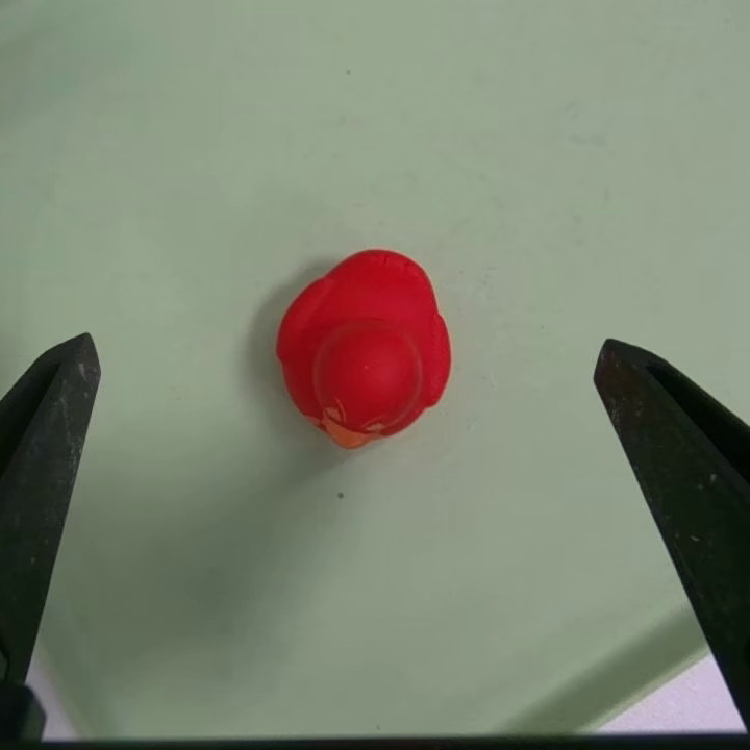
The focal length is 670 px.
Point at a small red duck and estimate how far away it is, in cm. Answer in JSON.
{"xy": [365, 345], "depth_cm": 15.7}
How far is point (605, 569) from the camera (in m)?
0.194
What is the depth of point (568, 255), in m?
0.204
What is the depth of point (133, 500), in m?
0.188
